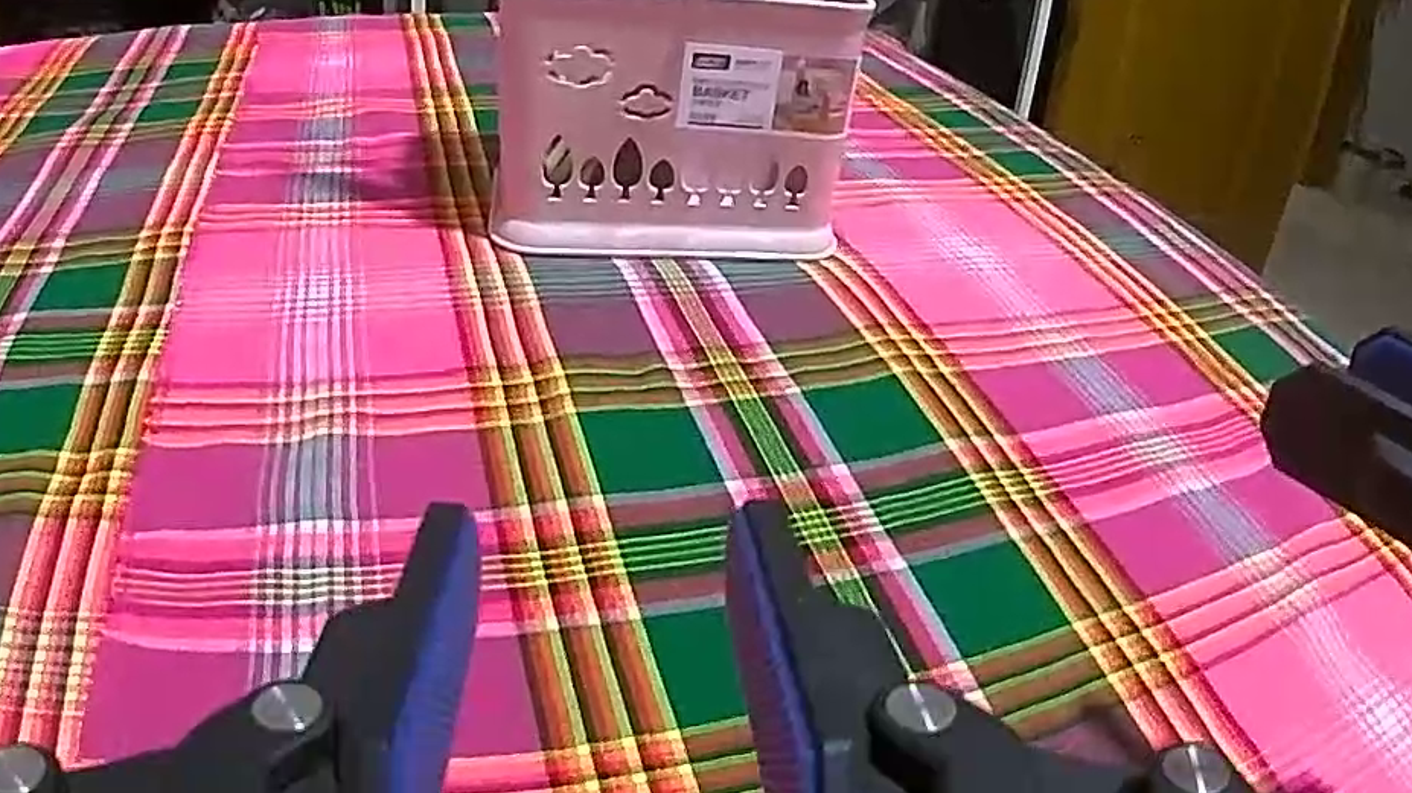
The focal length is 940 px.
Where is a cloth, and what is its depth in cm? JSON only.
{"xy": [107, 370], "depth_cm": 28.5}
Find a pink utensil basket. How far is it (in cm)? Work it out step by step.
Pixel: (666, 124)
Opposite edges: (499, 66), (856, 78)
Apparent size = sqrt((856 - 499)**2 + (78 - 66)**2) = 357 px
Physical size ~ 13.8 cm
Depth = focal length * physical size / apparent size = 940 * 13.8 / 357 = 36.3 cm
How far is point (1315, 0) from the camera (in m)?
1.528
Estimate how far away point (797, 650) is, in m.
0.087
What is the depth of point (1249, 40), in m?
1.541
